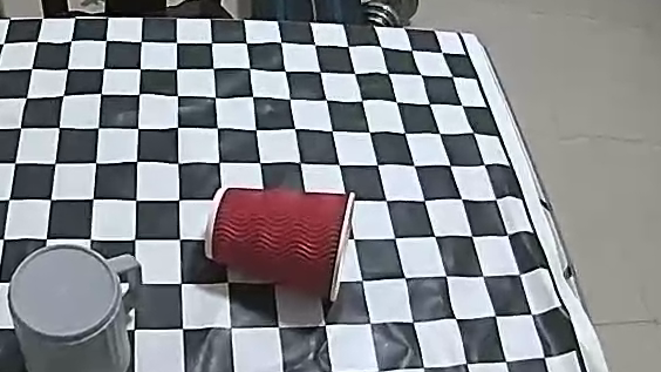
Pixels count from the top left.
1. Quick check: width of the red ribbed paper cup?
about 7.3cm
